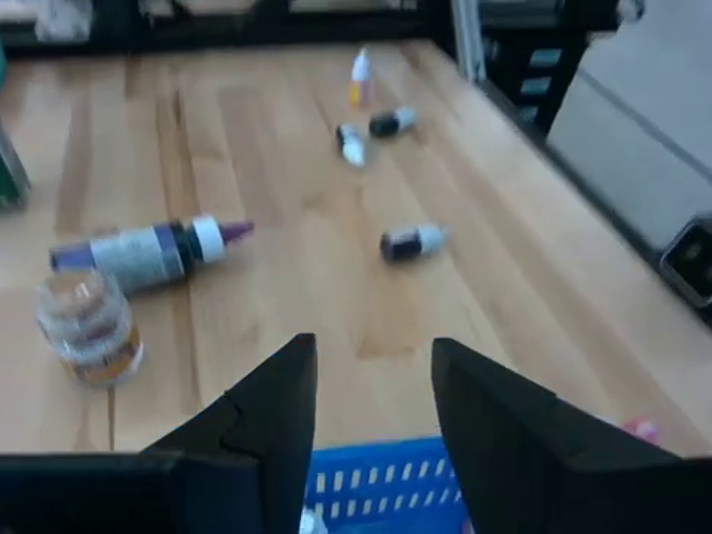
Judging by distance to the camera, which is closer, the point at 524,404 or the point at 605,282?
the point at 524,404

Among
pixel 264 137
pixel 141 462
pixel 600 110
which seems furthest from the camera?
pixel 600 110

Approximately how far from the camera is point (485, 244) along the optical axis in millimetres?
356

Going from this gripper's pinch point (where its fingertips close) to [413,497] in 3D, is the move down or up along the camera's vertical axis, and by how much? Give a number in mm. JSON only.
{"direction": "down", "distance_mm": 78}

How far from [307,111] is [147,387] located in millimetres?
307

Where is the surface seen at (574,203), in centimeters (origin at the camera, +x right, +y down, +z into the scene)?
(17.8, -5.1, 40.0)

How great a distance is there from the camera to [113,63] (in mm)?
491

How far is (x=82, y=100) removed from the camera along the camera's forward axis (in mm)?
438

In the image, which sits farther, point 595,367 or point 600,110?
point 600,110

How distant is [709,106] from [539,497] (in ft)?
10.047

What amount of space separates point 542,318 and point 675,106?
8.808ft

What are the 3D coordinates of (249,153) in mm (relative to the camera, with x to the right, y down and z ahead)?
(-91, -96, 405)

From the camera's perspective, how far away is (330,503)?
0.195m

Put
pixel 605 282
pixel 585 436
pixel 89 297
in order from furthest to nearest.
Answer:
1. pixel 605 282
2. pixel 89 297
3. pixel 585 436

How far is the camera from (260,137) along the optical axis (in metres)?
0.425

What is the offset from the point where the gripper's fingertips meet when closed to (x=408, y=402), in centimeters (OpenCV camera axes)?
(2.4, 5.3, 15.1)

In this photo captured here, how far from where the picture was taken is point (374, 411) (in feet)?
0.838

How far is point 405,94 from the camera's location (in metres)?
0.505

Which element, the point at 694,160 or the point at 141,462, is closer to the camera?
the point at 141,462

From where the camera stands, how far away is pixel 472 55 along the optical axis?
54.1cm

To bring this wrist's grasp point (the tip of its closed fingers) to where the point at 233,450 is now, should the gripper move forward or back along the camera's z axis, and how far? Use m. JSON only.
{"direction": "back", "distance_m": 0.051}

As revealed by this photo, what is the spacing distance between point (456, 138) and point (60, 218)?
0.338 meters

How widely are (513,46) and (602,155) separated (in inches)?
63.65

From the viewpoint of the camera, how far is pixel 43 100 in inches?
16.99

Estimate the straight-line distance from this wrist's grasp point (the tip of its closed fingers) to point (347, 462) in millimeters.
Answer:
88

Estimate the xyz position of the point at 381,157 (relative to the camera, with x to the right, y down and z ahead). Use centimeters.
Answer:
(2.2, -9.4, 41.9)
